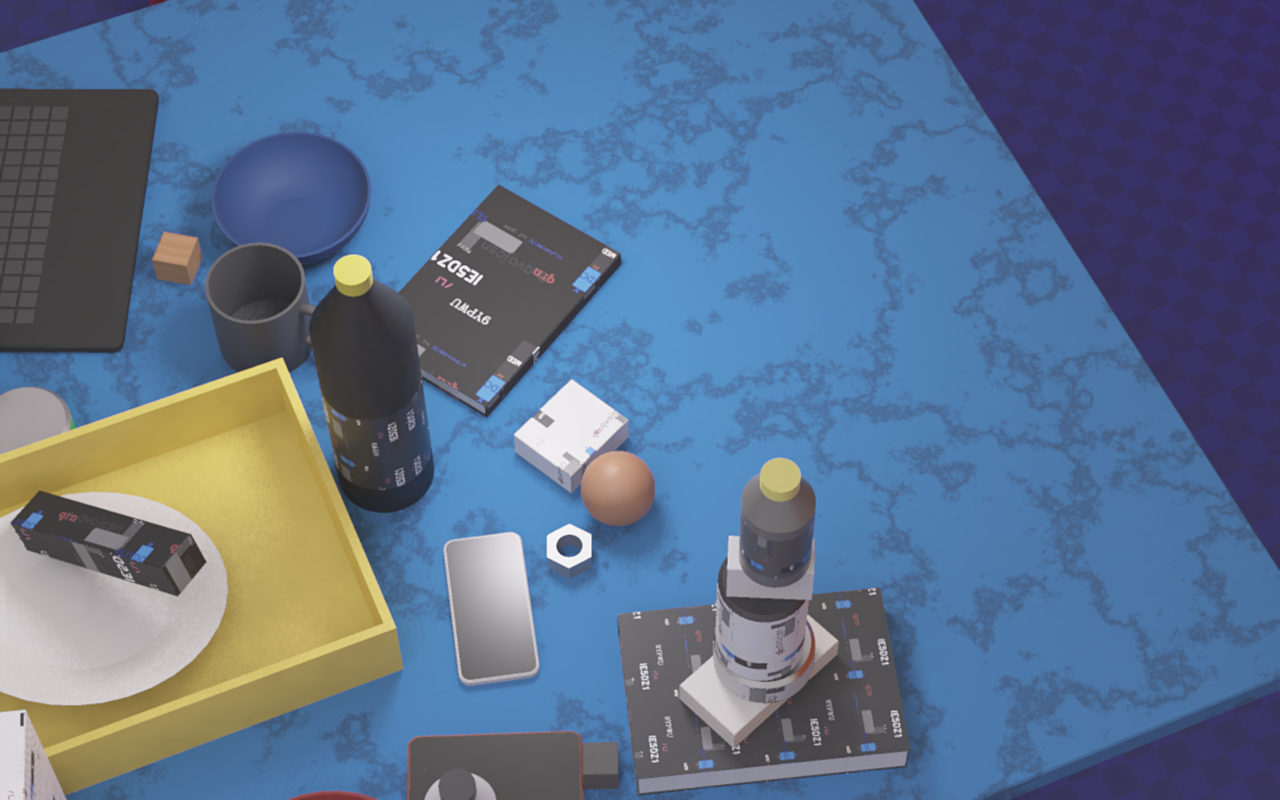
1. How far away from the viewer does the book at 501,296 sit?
Approximately 8.1 ft.
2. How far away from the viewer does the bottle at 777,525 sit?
Approximately 6.4 ft.
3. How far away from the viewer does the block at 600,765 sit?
Approximately 7.2 ft.
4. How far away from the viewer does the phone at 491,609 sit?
Approximately 7.5 ft.
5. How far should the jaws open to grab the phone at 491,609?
Approximately 0.2 ft.
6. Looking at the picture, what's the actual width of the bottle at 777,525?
Approximately 0.2 ft.
